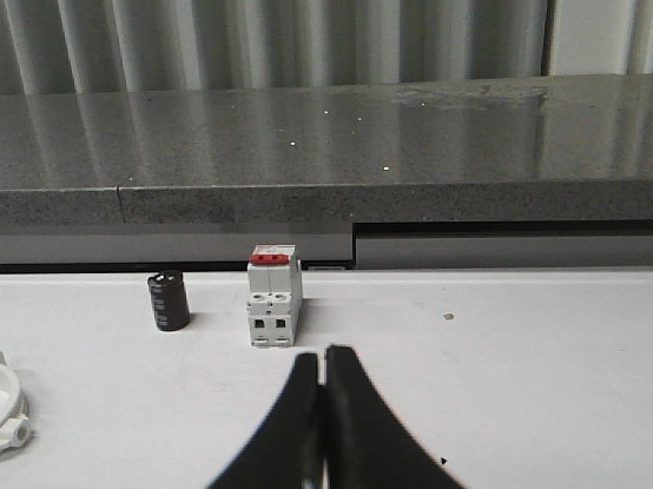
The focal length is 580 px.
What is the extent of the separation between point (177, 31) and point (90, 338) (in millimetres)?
806

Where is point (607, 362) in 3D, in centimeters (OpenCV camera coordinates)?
(21.4, 9.0, 44.9)

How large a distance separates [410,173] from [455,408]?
0.255m

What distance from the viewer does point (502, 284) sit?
0.565 metres

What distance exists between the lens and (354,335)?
0.495 metres

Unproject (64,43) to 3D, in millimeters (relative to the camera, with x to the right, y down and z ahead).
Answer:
(-534, -411, 1181)

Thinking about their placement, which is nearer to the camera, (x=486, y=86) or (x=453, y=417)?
(x=453, y=417)

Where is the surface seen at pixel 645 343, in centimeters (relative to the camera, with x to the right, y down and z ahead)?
(25.4, 7.9, 47.0)

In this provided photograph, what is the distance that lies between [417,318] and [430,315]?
1.4 centimetres

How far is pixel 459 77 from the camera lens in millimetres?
1126

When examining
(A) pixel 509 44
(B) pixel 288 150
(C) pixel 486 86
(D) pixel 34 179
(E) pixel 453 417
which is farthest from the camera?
(A) pixel 509 44

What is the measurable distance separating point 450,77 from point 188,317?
2.698ft

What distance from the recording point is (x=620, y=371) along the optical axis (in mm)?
438

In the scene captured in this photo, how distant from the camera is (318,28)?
3.602 ft

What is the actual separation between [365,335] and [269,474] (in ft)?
1.398

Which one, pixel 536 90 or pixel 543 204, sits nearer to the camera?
pixel 543 204

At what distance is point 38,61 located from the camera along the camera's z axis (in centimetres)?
117.7

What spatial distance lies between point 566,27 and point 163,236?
88.4 centimetres

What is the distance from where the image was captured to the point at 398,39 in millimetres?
1100

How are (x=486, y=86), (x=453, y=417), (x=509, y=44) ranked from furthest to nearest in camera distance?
(x=509, y=44), (x=486, y=86), (x=453, y=417)

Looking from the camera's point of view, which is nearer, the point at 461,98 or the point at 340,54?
the point at 461,98

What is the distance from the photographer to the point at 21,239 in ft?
2.051

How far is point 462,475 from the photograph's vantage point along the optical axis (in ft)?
1.159
